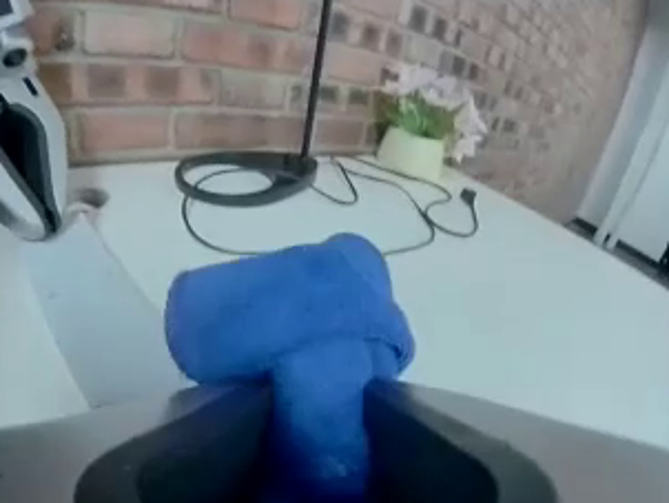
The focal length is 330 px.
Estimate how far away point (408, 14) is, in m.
0.580
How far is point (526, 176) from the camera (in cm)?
143.0
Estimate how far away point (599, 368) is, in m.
0.239
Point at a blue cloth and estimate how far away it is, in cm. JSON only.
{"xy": [306, 317], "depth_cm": 10.3}
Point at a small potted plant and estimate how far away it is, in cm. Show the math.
Position in the image: (433, 122)
Opposite edges: (380, 108), (477, 143)
Apparent size = sqrt((477 - 380)**2 + (143 - 108)**2) = 103 px
Real size ~ 19.6 cm
Depth = focal length * real size / apparent size = 330 * 19.6 / 103 = 62.8 cm
